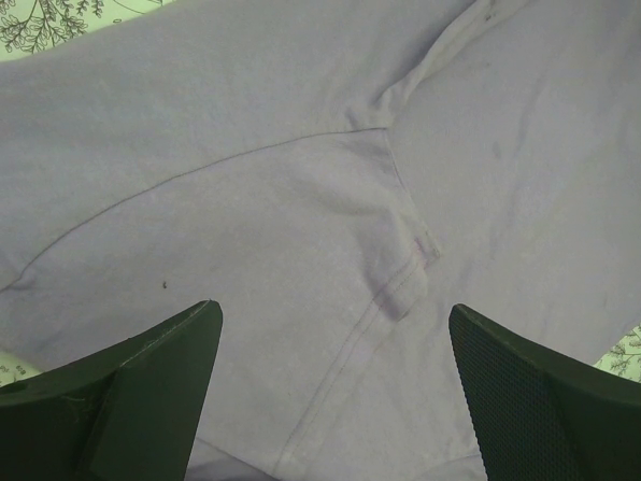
Prompt: How far is the t-shirt near (195,150) in front of your fingers, counting only the gripper's forward direction?
Response: 10.5 centimeters more.

Prompt: For this frame, decide whether the end effector is aligned with the t-shirt near (195,150) to within 3 centimeters. Answer yes or no.
Response: No.

